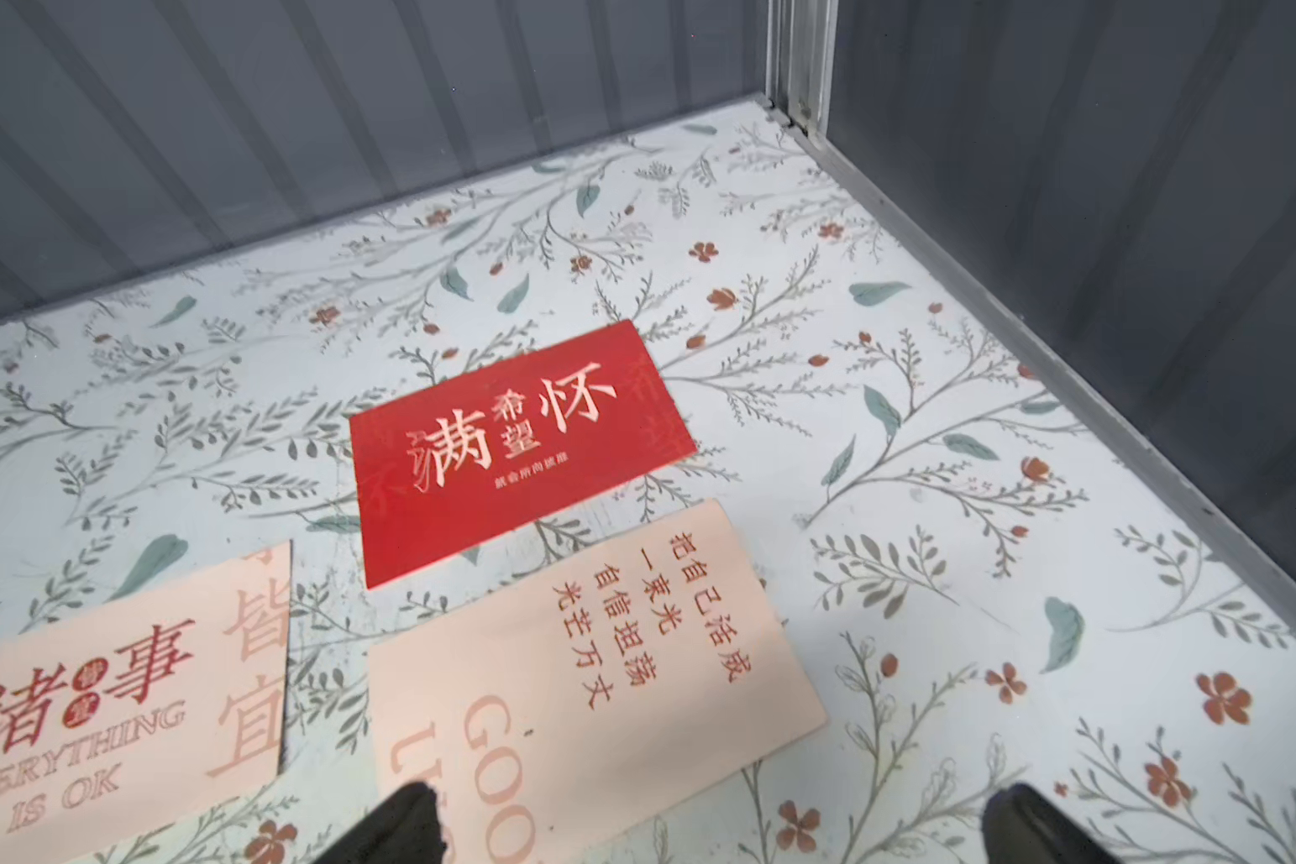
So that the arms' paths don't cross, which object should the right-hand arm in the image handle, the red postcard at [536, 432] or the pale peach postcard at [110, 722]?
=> The red postcard.
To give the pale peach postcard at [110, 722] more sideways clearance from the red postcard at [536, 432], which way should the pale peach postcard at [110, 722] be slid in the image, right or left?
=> Left.
